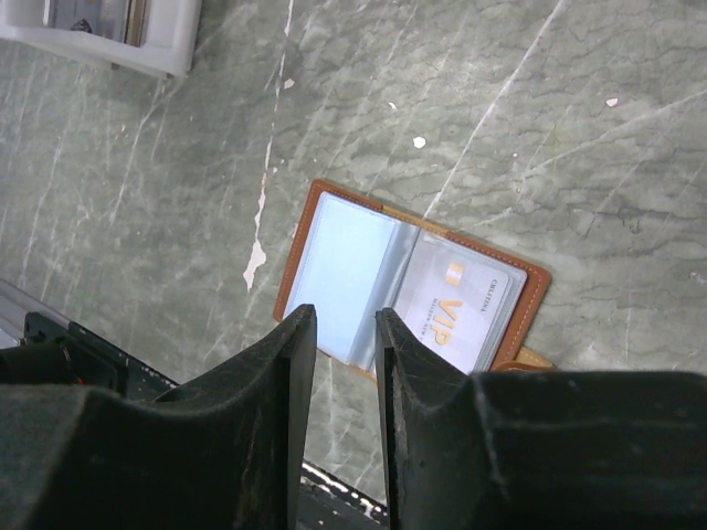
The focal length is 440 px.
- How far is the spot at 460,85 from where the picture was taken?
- Its depth is about 9.4in.
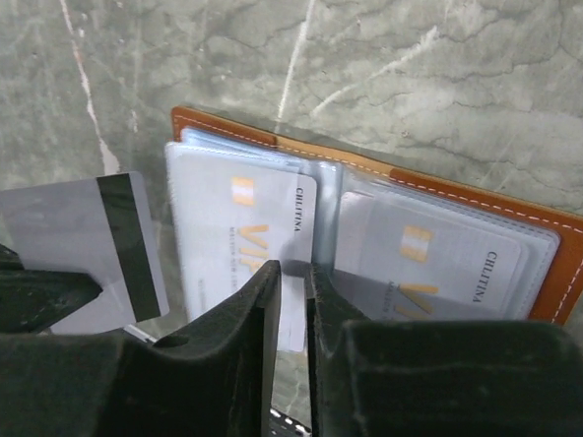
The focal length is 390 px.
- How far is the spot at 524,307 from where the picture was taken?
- Its depth is about 4.3in.
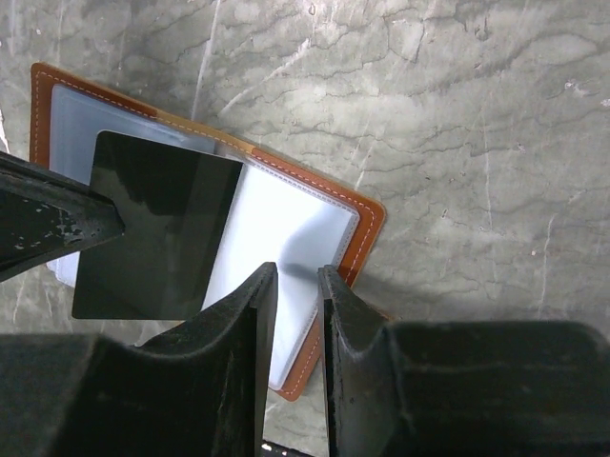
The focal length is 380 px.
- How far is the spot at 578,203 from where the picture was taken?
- Its depth is about 4.6in.
